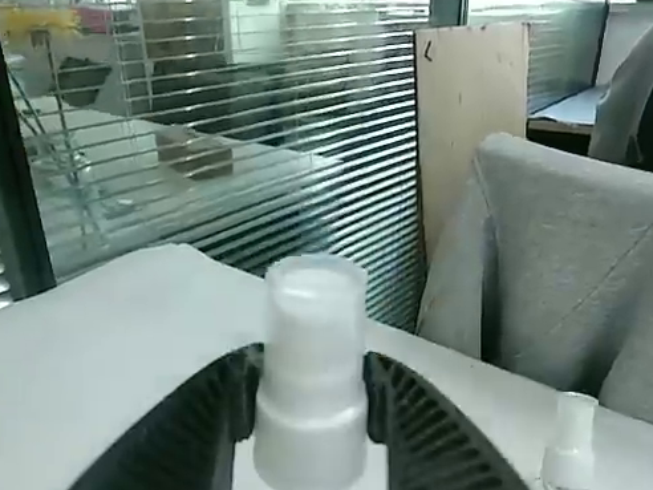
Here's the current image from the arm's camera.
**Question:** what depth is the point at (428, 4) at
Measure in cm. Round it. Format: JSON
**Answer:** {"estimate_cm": 108}

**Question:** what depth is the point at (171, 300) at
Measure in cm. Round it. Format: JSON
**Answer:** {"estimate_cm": 65}

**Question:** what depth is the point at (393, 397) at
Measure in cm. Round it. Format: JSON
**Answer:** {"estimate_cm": 11}

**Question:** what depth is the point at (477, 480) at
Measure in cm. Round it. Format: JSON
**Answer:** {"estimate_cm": 9}

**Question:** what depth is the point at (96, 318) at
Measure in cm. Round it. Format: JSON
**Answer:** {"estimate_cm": 62}

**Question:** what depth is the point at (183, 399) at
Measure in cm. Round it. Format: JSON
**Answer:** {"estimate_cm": 11}

